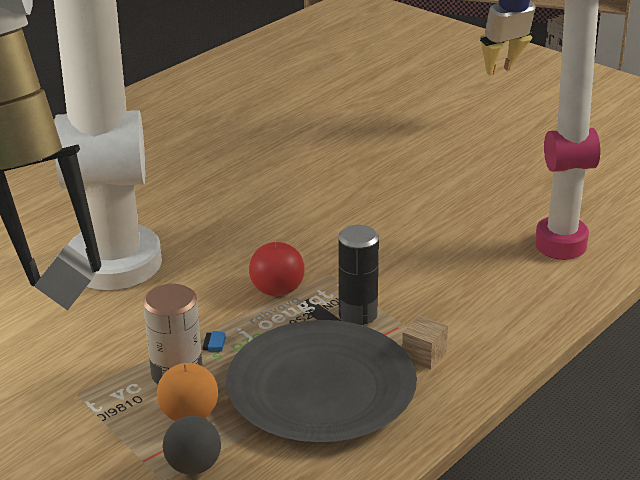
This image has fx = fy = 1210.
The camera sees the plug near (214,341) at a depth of 1.60 m.
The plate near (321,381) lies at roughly 1.53 m from the camera.
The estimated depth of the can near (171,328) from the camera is 1.47 m.
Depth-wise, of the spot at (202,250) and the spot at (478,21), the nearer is the spot at (202,250).
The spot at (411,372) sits 1.52 m from the camera.
